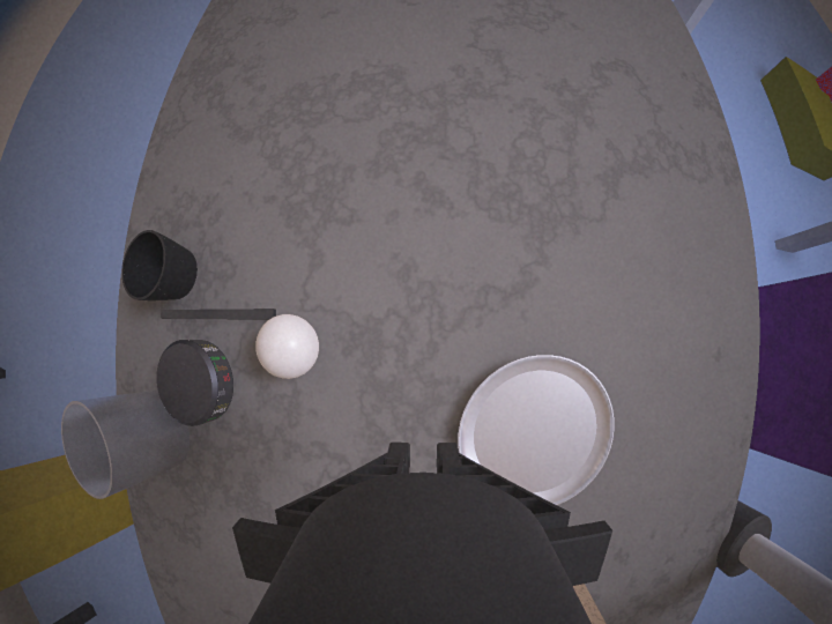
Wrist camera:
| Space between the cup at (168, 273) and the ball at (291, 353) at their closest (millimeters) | 113mm |
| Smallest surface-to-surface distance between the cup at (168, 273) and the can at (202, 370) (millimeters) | 46mm |
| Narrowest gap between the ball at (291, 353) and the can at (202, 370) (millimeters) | 52mm |
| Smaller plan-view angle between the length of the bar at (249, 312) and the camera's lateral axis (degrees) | 0 degrees |
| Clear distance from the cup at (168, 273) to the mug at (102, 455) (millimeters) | 98mm |
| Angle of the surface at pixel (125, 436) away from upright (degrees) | 0 degrees |
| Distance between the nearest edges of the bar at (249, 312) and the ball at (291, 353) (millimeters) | 14mm |
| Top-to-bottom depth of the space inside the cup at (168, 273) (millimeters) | 56mm |
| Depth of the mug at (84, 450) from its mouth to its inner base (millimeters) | 109mm |
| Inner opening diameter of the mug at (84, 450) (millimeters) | 88mm |
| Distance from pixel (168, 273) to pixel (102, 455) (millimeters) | 217mm |
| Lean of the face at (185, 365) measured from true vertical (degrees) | 90 degrees |
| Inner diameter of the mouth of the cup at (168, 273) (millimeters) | 65mm |
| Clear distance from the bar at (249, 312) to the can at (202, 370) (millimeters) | 21mm |
